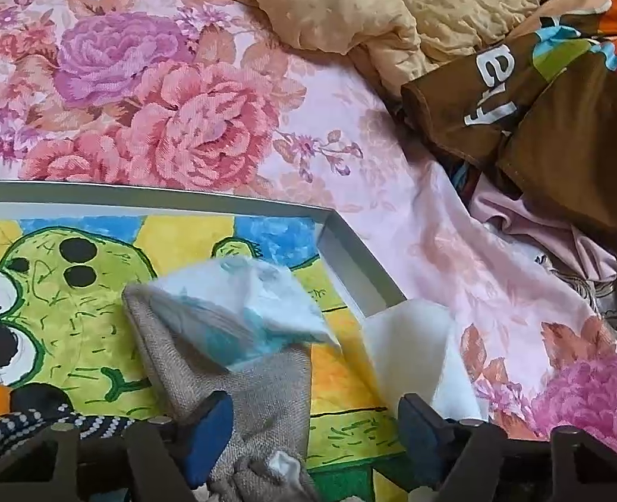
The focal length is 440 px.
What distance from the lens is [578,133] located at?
38.8 cm

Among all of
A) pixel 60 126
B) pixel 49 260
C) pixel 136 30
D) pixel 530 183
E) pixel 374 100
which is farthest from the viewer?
pixel 374 100

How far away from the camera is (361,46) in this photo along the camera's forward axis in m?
0.474

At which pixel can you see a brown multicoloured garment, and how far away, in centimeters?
(595,95), 39.0 centimeters

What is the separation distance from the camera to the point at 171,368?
17.5cm

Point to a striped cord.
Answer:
(31, 424)

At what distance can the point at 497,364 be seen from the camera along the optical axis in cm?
32.4

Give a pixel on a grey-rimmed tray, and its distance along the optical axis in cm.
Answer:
[102,192], 27.8 cm

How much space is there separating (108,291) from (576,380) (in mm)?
361

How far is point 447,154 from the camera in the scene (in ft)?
1.580

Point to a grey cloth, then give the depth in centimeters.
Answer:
(263, 391), 19.0 centimeters

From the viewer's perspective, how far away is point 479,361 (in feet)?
1.055

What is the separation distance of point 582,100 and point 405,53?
0.665 feet

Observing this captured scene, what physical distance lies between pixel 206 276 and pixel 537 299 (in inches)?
12.31

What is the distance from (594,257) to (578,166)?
9.4cm

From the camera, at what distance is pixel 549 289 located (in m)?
0.367

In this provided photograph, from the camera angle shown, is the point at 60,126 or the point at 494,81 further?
the point at 494,81

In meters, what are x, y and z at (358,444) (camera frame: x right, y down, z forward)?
(0.026, 0.101, 0.219)

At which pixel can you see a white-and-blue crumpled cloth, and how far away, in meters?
(244,303), 0.196 meters

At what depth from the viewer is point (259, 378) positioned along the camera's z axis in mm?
196

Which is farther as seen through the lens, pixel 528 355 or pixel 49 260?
pixel 528 355

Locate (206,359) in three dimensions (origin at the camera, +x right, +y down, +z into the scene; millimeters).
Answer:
(-46, 48, 191)

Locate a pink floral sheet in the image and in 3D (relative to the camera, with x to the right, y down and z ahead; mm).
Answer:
(167, 107), at (-125, -130, 371)
